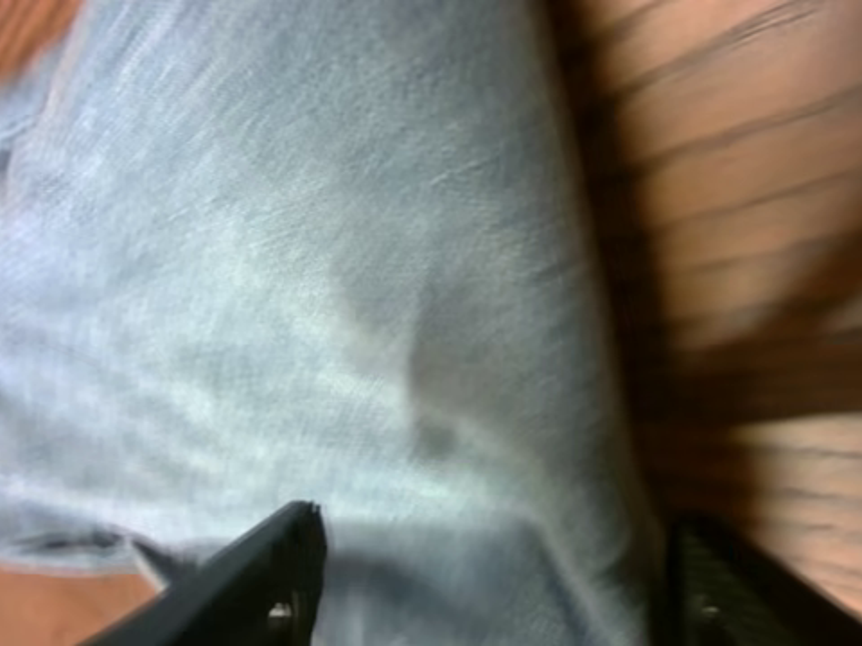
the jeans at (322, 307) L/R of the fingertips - left
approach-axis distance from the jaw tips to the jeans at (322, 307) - 4.7 cm
